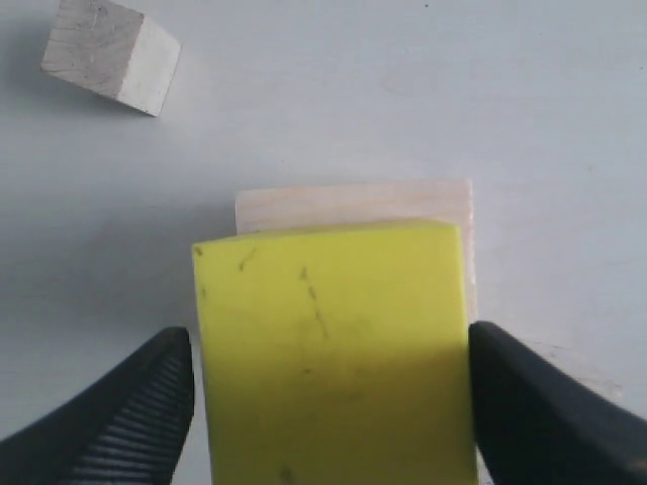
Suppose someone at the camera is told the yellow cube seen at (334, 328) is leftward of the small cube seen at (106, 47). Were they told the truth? No.
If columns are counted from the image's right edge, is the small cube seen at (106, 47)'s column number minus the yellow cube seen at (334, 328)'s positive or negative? Positive.
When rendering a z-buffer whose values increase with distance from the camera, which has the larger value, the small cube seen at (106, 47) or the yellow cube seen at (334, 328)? The small cube.
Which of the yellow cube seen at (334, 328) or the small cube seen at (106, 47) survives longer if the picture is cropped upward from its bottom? The small cube.
